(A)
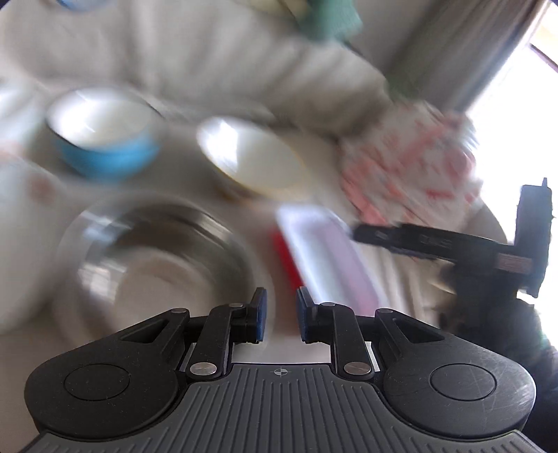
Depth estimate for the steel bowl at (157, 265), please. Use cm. 23.8
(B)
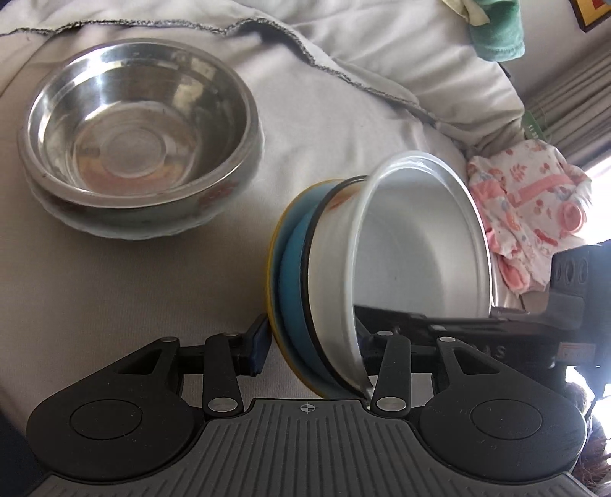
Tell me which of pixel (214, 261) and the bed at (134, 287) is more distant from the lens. pixel (214, 261)
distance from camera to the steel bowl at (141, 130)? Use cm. 19.0
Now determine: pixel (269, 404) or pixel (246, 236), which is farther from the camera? pixel (246, 236)
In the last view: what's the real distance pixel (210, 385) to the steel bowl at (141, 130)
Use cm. 21.2
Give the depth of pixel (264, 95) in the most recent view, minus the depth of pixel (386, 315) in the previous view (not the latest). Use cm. 20.4
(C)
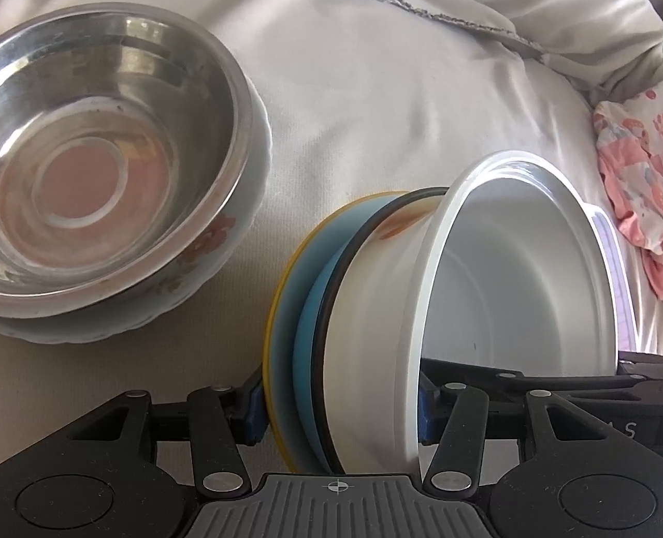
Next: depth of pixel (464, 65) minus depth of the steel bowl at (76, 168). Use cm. 20.1
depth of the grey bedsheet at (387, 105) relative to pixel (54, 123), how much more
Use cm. 11.7
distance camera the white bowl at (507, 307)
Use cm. 17.4
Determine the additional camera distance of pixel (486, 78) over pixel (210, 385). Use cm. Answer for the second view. 45.7
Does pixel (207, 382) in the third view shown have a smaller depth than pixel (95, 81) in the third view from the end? Yes.
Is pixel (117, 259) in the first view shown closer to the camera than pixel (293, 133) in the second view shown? Yes.
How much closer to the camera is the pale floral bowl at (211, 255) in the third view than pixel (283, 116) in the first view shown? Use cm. 49.3
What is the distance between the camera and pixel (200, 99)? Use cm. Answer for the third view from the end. 51.1
